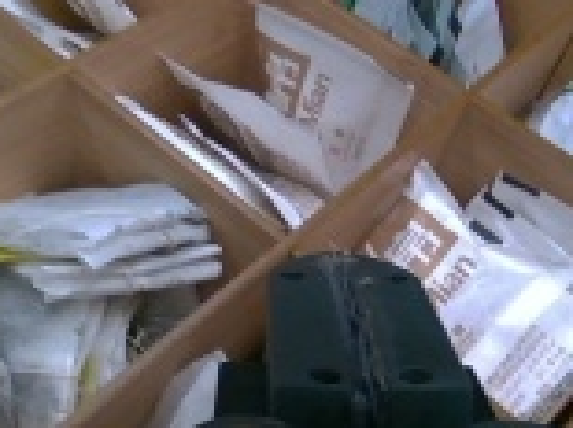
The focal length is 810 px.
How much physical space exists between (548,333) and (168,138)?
0.105 metres

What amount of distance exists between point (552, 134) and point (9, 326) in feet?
0.513

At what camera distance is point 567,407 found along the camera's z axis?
0.199 meters

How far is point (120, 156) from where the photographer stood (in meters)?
0.193

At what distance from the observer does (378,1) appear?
223 millimetres

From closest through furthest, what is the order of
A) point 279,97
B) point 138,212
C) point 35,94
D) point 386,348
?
point 386,348 < point 138,212 < point 35,94 < point 279,97

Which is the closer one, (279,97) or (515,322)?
(515,322)

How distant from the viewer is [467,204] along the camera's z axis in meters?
0.214

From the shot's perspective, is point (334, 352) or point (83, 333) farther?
point (83, 333)

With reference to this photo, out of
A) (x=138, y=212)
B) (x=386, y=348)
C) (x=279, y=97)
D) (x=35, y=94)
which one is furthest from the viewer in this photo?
(x=279, y=97)

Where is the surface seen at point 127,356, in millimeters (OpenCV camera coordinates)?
(-35, 31, 174)

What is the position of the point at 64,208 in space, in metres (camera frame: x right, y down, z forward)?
(-0.044, -0.001, 0.160)

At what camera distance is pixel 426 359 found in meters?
0.086

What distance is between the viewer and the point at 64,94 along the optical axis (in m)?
0.192

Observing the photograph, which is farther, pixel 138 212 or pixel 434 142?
pixel 434 142

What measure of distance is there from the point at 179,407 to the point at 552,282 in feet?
0.323

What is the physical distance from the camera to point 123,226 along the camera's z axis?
0.153m

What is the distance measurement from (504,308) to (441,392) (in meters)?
0.120

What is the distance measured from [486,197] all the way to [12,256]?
11.8 centimetres

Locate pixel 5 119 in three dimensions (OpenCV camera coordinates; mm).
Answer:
(-64, -21, 183)

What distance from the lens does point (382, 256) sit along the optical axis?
19.8 centimetres

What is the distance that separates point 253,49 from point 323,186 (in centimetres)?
4.6

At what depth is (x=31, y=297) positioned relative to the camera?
0.166 metres
